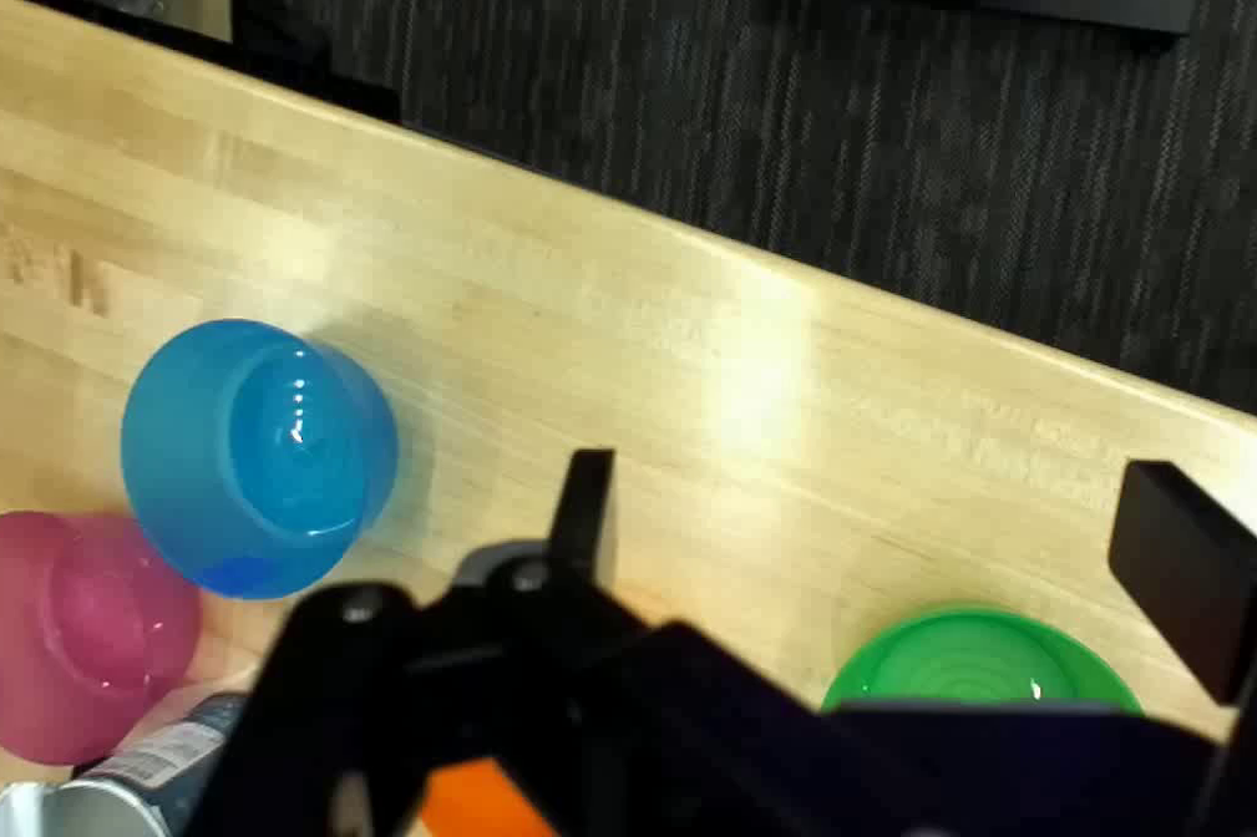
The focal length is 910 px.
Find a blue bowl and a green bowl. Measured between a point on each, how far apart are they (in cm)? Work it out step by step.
Blue bowl: at (260, 430), depth ~ 43.4 cm
Green bowl: at (969, 654), depth ~ 37.2 cm
Difference in the image plane ~ 33.0 cm
Depth difference = 43.4 - 37.2 = 6.2 cm
Straight-line distance = sqrt(difference in the image plane**2 + depth difference**2) = sqrt(33.0**2 + 6.2**2) = 33.6 cm
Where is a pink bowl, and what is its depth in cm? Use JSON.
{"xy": [67, 610], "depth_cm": 45.6}
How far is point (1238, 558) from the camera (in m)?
0.126
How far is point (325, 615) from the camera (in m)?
0.102
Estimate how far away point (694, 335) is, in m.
0.386
